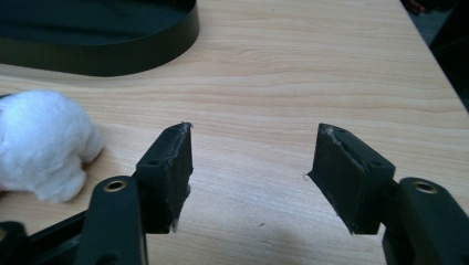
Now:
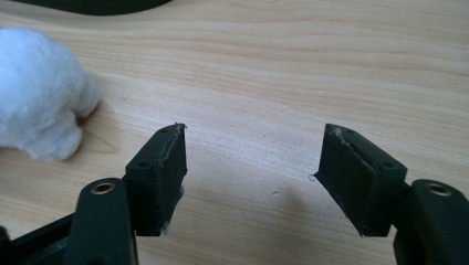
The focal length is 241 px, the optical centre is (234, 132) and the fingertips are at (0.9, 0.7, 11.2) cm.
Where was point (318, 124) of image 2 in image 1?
[299, 160]
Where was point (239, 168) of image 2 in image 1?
[227, 203]
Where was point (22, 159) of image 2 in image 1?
[29, 202]
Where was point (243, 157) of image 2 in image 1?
[231, 193]
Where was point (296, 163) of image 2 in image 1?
[281, 197]
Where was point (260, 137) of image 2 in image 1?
[247, 174]
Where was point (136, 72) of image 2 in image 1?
[136, 122]
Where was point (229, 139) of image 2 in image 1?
[218, 177]
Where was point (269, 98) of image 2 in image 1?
[254, 139]
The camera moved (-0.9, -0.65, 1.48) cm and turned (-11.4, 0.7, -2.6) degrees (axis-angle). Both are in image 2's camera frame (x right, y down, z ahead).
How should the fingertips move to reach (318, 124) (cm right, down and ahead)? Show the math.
Match in image 1: (299, 160)
Lens distortion: small
Corrected for the turn = (299, 160) rotated by (11.4, -0.7, 2.6) degrees = (295, 115)
Parallax in x = 295 − 318 = -23 px
Pixels from centre = 295 − 234 = 61 px
Depth = (focal length × move right − pixels from centre × move ahead) / parallax = (241 × (-0.9) − 61 × 1.48) / (-23) = (-216.9 − 90.28) / (-23) = -307.18 / (-23) = 13.4 cm
Right of the camera = (x − centre x) × depth / focal length = (318 − 234) × 13.4 / 241 = 4.7 cm
Down from the camera = (y − centre y) × depth / focal length = (124 − 132) × 13.4 / 241 = -0.4 cm
From the fingertips = (right, down, depth) − fingertips = (4.7, -0.4, 13.4) − (0.9, 0.7, 11.2) = (3.8, -1.1, 2.2) cm
Would closing now pinch that exact spot? no
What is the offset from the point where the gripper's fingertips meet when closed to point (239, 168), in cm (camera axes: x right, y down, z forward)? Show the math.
Match in image 1: (227, 203)
Lens distortion: small
Corrected for the turn = (227, 203) rotated by (11.4, -0.7, 2.6) degrees = (222, 153)
Parallax in x = 222 − 239 = -17 px
Pixels from centre = 222 − 234 = -12 px
Depth = (focal length × move right − pixels from centre × move ahead) / parallax = (241 × (-0.9) − (-12) × 1.48) / (-17) = (-216.9 − (-17.76)) / (-17) = -199.14 / (-17) = 11.7 cm
Right of the camera = (x − centre x) × depth / focal length = (239 − 234) × 11.7 / 241 = 0.2 cm
Down from the camera = (y − centre y) × depth / focal length = (168 − 132) × 11.7 / 241 = 1.7 cm
From the fingertips = (right, down, depth) − fingertips = (0.2, 1.7, 11.7) − (0.9, 0.7, 11.2) = (-0.7, 1.0, 0.5) cm
Would closing now pinch that exact spot? maybe
